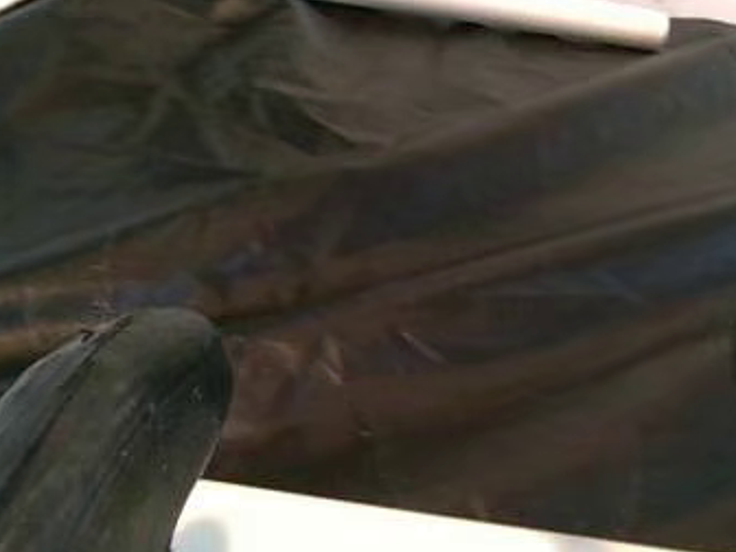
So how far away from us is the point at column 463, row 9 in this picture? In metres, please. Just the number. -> 0.563
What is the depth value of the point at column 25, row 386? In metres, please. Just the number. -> 0.076
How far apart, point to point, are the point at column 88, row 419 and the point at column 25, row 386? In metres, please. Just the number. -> 0.007
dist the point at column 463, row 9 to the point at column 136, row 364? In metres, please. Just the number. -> 0.521
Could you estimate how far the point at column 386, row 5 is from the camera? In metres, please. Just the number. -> 0.561
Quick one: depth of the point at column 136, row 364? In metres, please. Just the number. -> 0.081
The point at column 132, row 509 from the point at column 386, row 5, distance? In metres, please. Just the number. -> 0.524
